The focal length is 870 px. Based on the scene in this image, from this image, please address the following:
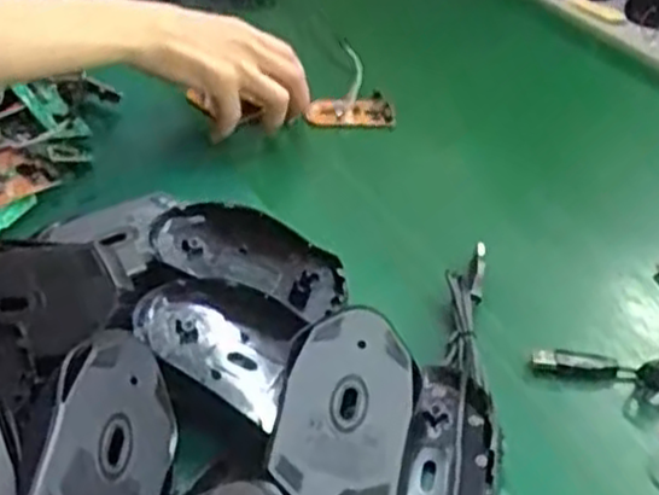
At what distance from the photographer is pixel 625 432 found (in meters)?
0.452

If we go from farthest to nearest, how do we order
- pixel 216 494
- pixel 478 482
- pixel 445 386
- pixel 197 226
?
pixel 197 226 → pixel 445 386 → pixel 478 482 → pixel 216 494

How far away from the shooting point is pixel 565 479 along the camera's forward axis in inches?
16.38

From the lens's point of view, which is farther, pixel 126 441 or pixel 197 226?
pixel 197 226

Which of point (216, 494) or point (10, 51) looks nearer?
point (216, 494)

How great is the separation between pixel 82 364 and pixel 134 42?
26.7 cm

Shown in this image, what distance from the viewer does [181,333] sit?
448 mm

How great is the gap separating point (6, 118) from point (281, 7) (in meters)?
0.346

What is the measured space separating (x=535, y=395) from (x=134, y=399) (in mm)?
206

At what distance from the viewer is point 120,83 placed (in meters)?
0.666

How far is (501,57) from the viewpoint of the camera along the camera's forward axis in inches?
29.59

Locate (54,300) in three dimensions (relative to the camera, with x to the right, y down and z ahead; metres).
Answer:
(-0.139, 0.026, 0.455)

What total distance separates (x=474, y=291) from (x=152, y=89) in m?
0.319

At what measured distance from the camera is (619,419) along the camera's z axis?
45.8cm

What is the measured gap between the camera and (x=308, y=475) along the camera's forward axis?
384mm

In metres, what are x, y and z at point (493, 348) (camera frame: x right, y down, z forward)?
(0.090, 0.055, 0.480)

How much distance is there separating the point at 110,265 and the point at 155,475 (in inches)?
4.88

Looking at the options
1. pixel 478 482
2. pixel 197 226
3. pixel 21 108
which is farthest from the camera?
pixel 21 108

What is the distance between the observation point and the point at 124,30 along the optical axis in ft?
1.851

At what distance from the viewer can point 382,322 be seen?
17.43 inches

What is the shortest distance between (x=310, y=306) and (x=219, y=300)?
0.192 feet

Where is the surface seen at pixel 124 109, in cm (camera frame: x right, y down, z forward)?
(-15.8, -10.7, 68.0)

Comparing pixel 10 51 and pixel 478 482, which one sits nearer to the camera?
pixel 478 482
